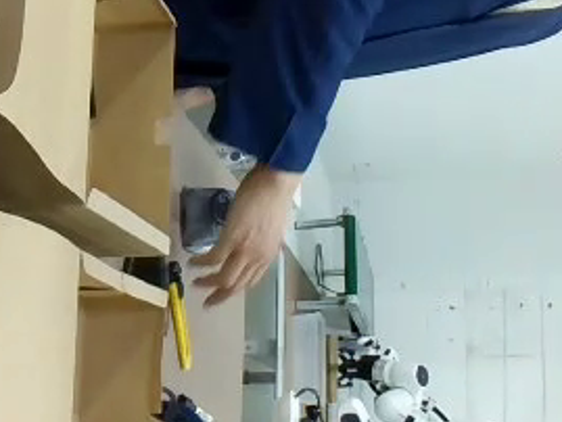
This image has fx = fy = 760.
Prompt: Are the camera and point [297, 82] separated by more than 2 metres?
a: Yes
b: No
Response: b: No

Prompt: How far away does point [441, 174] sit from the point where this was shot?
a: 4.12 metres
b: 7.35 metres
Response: a: 4.12 metres

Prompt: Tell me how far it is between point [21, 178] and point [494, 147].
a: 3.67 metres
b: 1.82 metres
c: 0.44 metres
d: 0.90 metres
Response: a: 3.67 metres

